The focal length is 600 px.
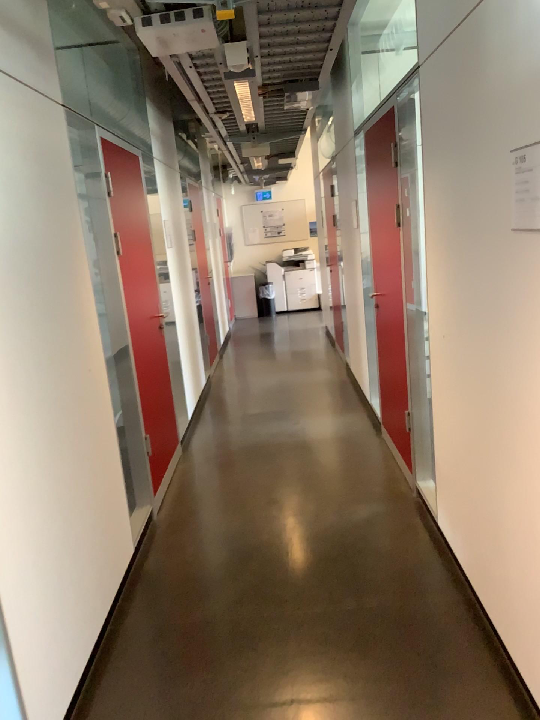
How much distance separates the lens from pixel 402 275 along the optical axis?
323cm

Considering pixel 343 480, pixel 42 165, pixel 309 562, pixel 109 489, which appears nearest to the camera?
pixel 42 165

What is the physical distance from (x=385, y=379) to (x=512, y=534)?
1.81 meters

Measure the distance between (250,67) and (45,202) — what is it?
3.91ft

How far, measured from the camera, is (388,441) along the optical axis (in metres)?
4.05

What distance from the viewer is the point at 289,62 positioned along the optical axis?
278 centimetres

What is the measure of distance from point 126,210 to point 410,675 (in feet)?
9.01

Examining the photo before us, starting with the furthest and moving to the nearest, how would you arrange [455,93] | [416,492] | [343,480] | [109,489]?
[343,480]
[416,492]
[109,489]
[455,93]

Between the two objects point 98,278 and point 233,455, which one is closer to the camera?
point 98,278

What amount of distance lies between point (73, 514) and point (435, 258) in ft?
5.69

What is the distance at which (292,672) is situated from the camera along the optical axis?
7.07 feet

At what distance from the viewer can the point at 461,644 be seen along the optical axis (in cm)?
221

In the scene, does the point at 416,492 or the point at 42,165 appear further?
the point at 416,492

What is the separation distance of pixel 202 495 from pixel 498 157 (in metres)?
2.68

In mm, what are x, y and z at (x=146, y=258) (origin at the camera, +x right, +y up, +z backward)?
(-795, 605, -3898)

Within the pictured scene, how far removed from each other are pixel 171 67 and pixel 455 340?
1805mm

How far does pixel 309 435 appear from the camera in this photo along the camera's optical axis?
4.54 meters

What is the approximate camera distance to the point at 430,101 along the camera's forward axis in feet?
7.89

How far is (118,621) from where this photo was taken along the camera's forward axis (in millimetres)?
2541

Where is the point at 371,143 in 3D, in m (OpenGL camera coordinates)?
(0.65, 1.33, -3.82)

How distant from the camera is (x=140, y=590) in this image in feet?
9.02

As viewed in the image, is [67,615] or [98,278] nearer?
[67,615]

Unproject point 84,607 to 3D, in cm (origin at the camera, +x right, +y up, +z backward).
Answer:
(-68, -94, -222)
